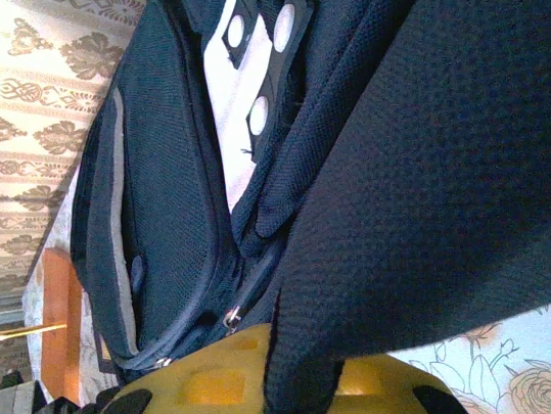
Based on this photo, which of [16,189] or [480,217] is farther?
[16,189]

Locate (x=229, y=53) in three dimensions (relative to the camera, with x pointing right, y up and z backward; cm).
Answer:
(-2.4, 8.1, -20.8)

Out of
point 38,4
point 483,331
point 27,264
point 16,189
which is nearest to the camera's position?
point 483,331

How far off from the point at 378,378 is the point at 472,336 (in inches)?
5.51

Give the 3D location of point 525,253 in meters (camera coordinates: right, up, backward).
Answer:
(0.042, -0.008, -0.066)

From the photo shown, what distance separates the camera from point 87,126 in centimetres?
54.6

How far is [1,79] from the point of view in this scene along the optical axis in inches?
17.46

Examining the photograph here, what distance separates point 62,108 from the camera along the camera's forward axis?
50.8 centimetres

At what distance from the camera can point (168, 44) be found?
0.265 meters

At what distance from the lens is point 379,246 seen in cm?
6.8

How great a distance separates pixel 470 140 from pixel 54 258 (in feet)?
2.105

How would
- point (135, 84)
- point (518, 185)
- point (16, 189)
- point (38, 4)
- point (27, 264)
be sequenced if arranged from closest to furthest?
1. point (518, 185)
2. point (135, 84)
3. point (38, 4)
4. point (16, 189)
5. point (27, 264)

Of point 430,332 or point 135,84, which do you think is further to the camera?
point 135,84

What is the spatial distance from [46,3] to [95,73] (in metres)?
0.098

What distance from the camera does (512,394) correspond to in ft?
0.563

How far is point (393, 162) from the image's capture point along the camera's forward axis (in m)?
0.070

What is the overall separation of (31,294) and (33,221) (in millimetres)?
181

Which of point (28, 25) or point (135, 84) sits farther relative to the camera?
point (28, 25)

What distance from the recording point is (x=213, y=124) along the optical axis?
21.9cm

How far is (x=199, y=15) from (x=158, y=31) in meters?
0.047

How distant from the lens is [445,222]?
64mm

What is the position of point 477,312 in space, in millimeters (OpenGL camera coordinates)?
(36, -19, -71)

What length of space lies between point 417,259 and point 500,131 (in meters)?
0.024
